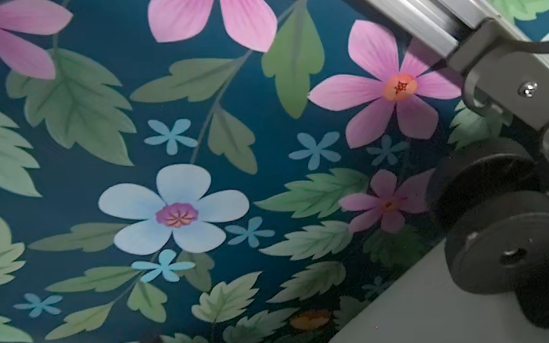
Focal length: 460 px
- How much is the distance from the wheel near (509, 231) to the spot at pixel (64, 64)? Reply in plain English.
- Roughly 214 millimeters.
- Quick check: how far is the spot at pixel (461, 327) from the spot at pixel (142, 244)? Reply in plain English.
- Just about 215 millimeters.
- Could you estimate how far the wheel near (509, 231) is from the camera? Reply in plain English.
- The wheel near (509, 231) sits about 176 millimeters away.
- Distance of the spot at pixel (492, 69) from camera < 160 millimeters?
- no
